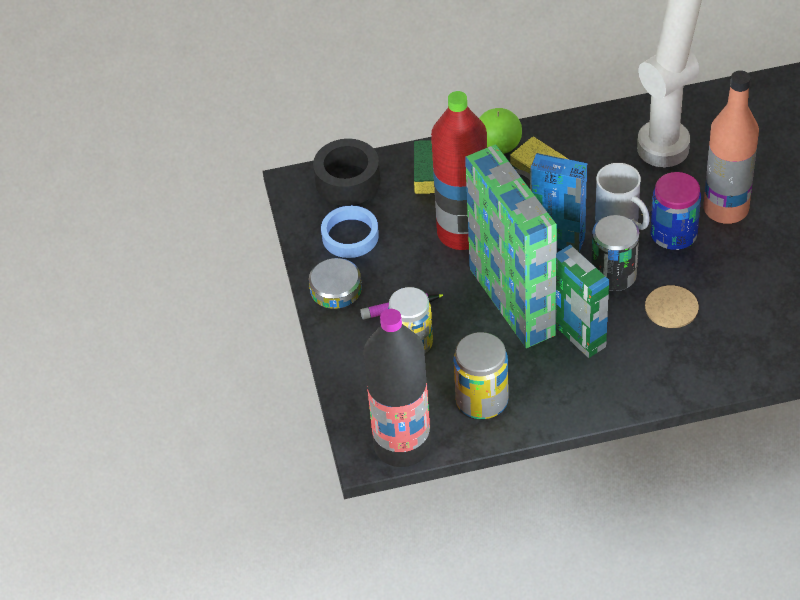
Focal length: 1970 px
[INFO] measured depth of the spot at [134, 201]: 426 cm
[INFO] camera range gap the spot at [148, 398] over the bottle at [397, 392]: 107 cm
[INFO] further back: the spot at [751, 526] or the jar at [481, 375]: the spot at [751, 526]
